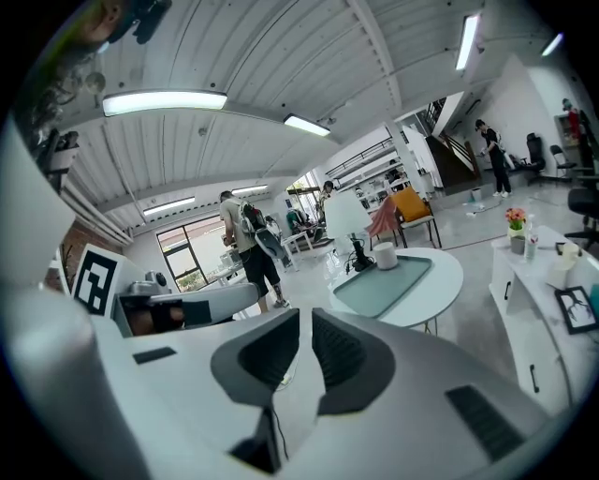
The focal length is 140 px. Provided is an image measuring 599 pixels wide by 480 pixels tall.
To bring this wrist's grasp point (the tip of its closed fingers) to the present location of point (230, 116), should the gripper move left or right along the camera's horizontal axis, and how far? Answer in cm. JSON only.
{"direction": "left", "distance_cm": 108.3}

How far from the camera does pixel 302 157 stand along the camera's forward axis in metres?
3.90

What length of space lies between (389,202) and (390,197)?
11.5 centimetres

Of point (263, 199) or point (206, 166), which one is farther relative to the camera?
point (263, 199)

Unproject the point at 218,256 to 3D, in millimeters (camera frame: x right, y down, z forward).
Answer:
(-2826, 555, 4254)

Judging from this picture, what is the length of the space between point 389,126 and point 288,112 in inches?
100.74

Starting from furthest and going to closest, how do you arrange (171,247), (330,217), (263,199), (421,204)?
(263,199) > (171,247) > (421,204) > (330,217)

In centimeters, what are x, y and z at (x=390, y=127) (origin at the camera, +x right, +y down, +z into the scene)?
(215.0, -279.3, 263.6)

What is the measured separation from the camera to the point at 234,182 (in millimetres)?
3597

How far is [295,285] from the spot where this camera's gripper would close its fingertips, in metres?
2.63

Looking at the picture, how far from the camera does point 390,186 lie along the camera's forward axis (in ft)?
9.47

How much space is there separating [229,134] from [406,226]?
3069 mm

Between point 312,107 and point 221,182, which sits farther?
point 221,182

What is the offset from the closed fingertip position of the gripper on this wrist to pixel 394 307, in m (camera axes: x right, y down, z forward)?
(0.256, 0.132, 0.223)

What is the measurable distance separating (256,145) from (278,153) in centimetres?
75.4

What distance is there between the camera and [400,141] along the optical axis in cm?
261.5

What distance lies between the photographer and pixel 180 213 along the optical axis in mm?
3522

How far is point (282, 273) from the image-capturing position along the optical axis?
12.198 feet

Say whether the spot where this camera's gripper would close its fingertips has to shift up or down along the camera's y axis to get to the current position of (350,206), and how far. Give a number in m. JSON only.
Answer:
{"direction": "up", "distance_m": 0.185}

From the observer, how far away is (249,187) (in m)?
3.71

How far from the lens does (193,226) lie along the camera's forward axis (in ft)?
12.84

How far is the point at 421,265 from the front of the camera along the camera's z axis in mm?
427

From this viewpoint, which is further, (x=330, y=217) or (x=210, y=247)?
(x=210, y=247)

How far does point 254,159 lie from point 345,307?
363.2 cm

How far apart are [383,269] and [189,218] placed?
16.957 ft

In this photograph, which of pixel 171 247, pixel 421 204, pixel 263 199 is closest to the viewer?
pixel 421 204

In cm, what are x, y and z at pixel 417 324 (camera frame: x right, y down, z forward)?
(26.1, 19.6, 24.4)
